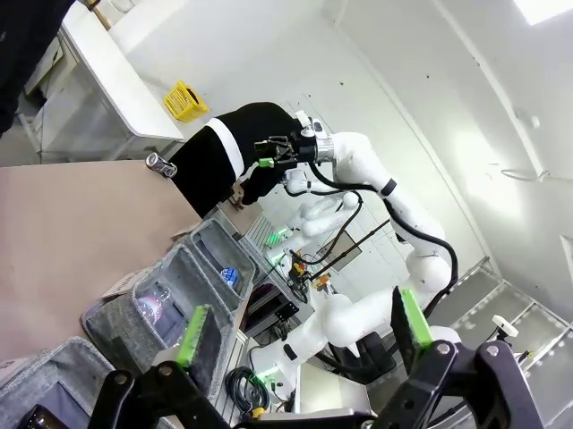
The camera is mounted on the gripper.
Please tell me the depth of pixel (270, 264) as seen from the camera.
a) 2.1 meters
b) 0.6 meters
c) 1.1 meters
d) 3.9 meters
a)
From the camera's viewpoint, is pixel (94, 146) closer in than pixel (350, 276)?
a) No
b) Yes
b)
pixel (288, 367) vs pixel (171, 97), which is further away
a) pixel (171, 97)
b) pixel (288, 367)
a)
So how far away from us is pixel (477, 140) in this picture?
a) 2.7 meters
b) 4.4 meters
a)
